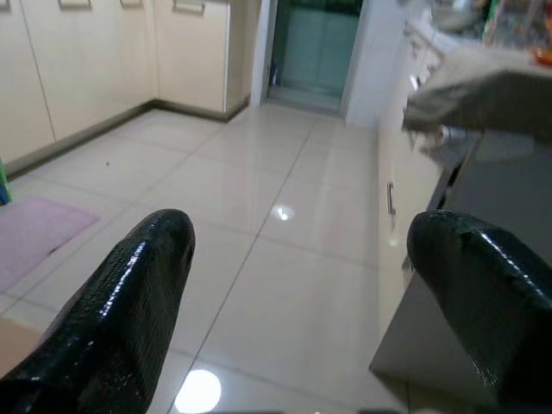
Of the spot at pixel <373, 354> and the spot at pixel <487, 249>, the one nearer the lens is the spot at pixel <487, 249>.
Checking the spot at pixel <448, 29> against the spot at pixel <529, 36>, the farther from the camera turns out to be the spot at pixel <448, 29>.
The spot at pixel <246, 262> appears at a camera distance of 1218 mm.
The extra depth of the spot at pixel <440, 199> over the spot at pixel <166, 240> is 574 mm.
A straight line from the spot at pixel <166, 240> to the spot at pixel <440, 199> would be 664 mm long.
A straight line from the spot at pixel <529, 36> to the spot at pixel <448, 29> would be 262 mm long.
